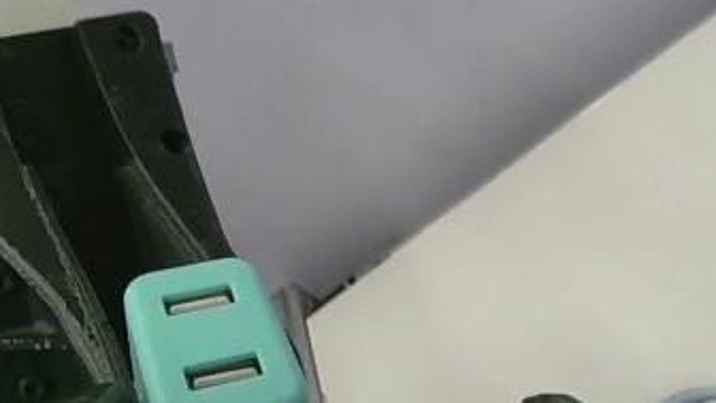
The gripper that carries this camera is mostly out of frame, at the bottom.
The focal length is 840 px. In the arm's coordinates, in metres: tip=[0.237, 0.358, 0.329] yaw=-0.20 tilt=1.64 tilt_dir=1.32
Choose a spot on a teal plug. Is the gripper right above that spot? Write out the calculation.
Teal plug: pixel (216, 365)
Going straight down, the gripper lands at: (332, 400)
Offset right in the picture ≈ -0.008 m
Offset up in the picture ≈ -0.003 m
Picture right, in the arm's axes = (cos(yaw), sin(yaw)) = (cos(-0.20), sin(-0.20)) = (0.980, -0.199)
Picture up, in the arm's axes = (-sin(yaw), cos(yaw)) = (0.199, 0.980)
Move = offset right × picture right + offset up × picture up = -0.008 × (0.980, -0.199) + (-0.003) × (0.199, 0.980) = (-0.008, -0.001) m
Target = tip + move = (0.237, 0.358) + (-0.008, -0.001) = (0.229, 0.357) m
Distance to move = √((-0.008)² + (-0.001)²) = 0.008 m
Lined up (within 0.02 m)? 0.008 < 0.02, so yes
